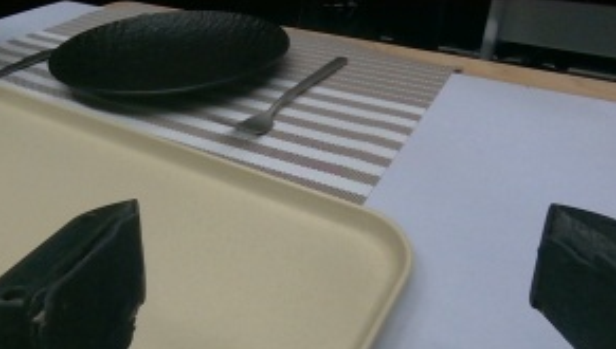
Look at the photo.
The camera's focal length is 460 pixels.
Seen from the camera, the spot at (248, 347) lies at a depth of 18.0 cm.
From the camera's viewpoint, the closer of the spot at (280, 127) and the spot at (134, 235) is the spot at (134, 235).
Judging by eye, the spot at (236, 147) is 31.2 cm from the camera.
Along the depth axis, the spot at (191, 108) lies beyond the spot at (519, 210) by 10.1 cm.
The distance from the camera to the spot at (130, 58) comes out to 42.4 cm.
